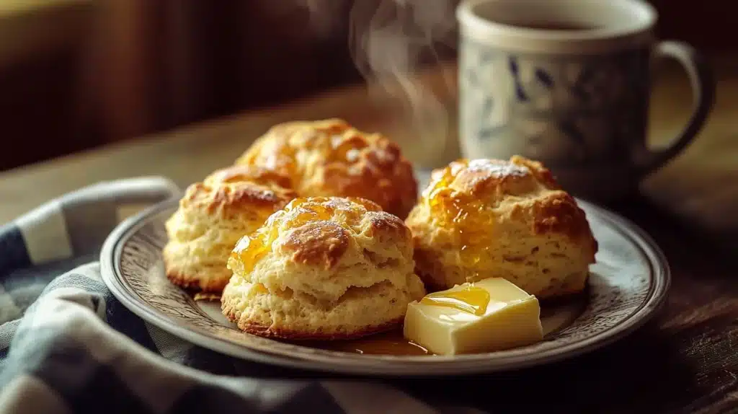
How far is the ceramic plate at pixel (565, 323) located from the golden-brown biscuit at pixel (323, 272)?
Options: 9.4 cm | 41.3 cm | 4.5 cm | 19.7 cm
-> 9.4 cm
Tell me the distance from the viewpoint to the ceramic plate.
Options: 32.5 cm | 70.7 cm | 48.0 cm | 104.3 cm
-> 48.0 cm
Give me the range from the camera to the melting butter pat.
Options: 25.5 cm | 14.5 cm | 78.1 cm | 44.6 cm
-> 44.6 cm
Pick the nearer of point (637, 169) and the golden-brown biscuit at pixel (323, 272).
Options: the golden-brown biscuit at pixel (323, 272) | point (637, 169)
-> the golden-brown biscuit at pixel (323, 272)
Which one is closer up, point (261, 353) or point (306, 135)?
Options: point (261, 353) | point (306, 135)
-> point (261, 353)
how far away is point (280, 288) from the camera in this shot
Options: 96.8 cm | 206.7 cm | 21.2 cm | 45.3 cm
-> 45.3 cm
